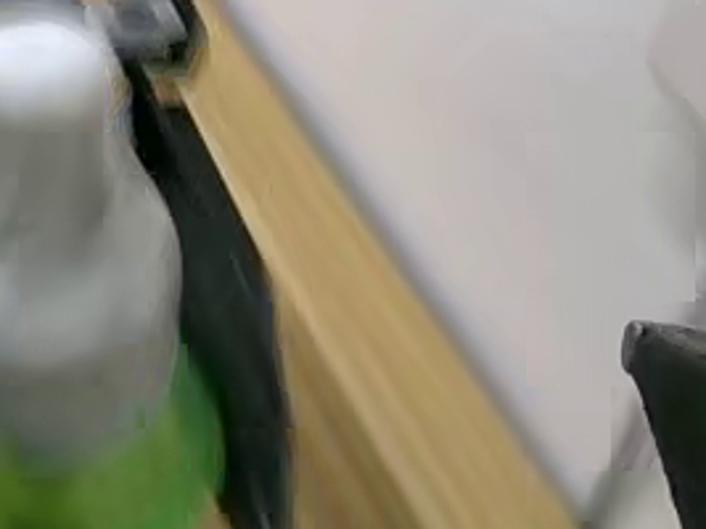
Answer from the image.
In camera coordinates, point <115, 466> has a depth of 11.1 cm.
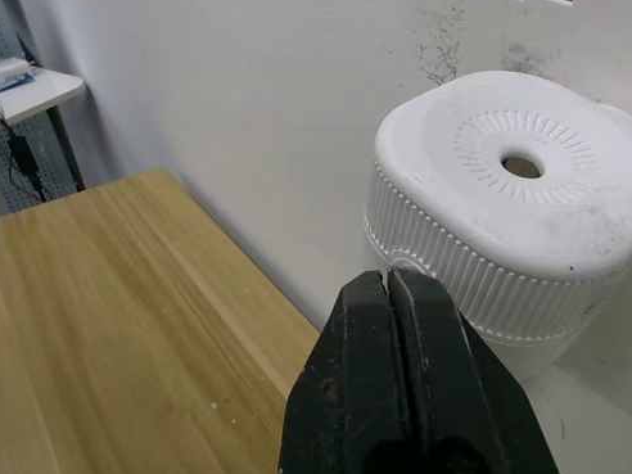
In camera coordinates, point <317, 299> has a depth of 39.1 cm.
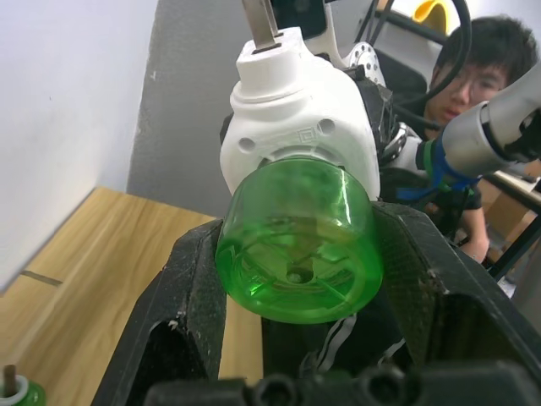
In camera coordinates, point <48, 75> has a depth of 31.1 cm.
